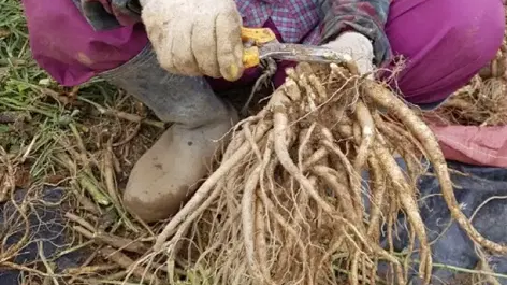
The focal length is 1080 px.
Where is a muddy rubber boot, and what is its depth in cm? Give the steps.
Location: (176, 142)
Edge pixels: (153, 52), (168, 217)
Size in the image = sqrt((168 - 153)**2 + (217 - 52)**2) = 166 px
Real size ~ 24.0 cm
Depth = focal length * real size / size in the image = 1080 * 24.0 / 166 = 156.1 cm
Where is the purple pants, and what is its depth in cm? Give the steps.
Location: (413, 26)
Edge pixels: (26, 13), (498, 39)
Size in the image = sqrt((498 - 26)**2 + (39 - 13)**2) = 473 px
Real size ~ 67.8 cm
Depth = focal length * real size / size in the image = 1080 * 67.8 / 473 = 154.8 cm
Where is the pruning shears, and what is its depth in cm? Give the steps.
Location: (279, 51)
Edge pixels: (244, 44), (350, 60)
Size in the image = sqrt((350 - 244)**2 + (60 - 44)**2) = 107 px
Real size ~ 13.4 cm
Depth = focal length * real size / size in the image = 1080 * 13.4 / 107 = 135.3 cm
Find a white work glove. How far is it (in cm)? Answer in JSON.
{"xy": [190, 24], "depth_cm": 126.9}
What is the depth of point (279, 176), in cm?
135.8
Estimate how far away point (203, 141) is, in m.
1.591
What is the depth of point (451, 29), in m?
1.534
